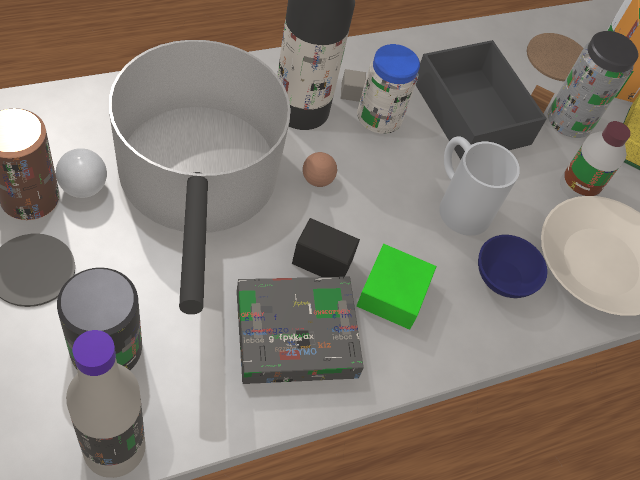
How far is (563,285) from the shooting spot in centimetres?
93.9

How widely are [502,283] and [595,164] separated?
0.192m

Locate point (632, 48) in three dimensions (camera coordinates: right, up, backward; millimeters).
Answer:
(394, 241, -1004)

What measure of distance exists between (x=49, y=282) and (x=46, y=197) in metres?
0.097

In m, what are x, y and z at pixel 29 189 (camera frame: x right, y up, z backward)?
(-0.312, 0.054, -0.857)

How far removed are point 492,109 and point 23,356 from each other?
685mm

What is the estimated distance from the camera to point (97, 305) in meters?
0.743

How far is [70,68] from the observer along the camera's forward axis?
201.6 cm

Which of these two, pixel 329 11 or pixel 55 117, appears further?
pixel 55 117

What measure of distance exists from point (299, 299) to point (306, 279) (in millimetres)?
27

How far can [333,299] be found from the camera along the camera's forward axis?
87.6 cm

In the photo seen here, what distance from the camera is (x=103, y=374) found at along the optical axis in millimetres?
602

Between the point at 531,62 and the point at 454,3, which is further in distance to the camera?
the point at 454,3

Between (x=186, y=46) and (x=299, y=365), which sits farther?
(x=186, y=46)

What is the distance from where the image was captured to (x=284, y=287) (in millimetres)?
875

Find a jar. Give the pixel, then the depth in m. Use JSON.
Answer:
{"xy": [592, 83], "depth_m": 1.015}

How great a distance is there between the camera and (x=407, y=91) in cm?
98.9

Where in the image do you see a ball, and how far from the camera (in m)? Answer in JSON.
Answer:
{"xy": [81, 173], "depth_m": 0.891}

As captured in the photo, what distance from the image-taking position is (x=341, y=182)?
100.2cm
